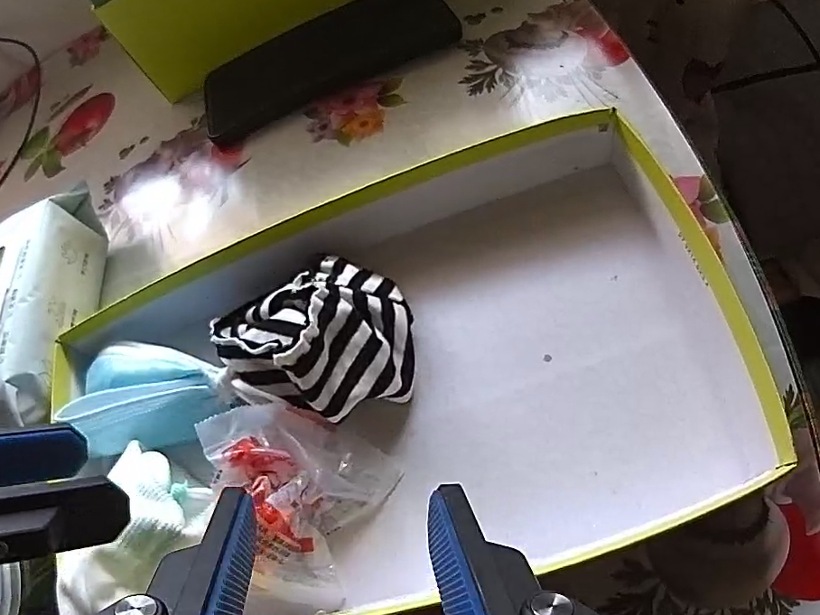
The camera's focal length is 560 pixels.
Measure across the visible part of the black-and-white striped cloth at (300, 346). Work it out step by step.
Real size ~ 7.7 cm
Endpoints: (223, 369), (413, 315)
Apparent size = sqrt((413 - 223)**2 + (369 - 315)**2) = 198 px
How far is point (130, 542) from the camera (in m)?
0.188
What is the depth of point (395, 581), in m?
0.190
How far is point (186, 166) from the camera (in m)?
0.319
